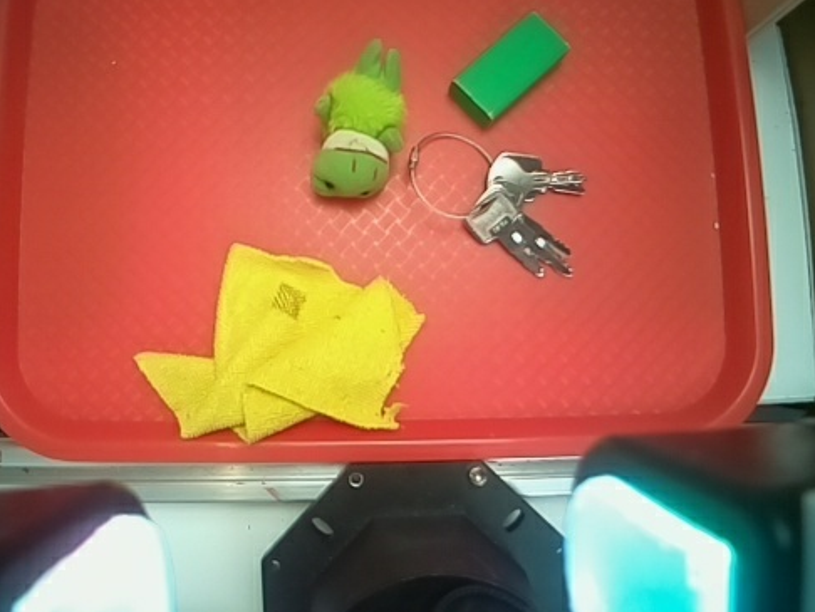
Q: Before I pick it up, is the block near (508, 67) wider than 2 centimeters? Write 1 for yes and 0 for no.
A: 1
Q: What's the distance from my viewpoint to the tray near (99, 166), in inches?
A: about 11 inches
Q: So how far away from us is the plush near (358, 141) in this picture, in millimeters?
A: about 263 millimeters
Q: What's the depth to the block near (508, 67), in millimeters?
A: about 287 millimeters
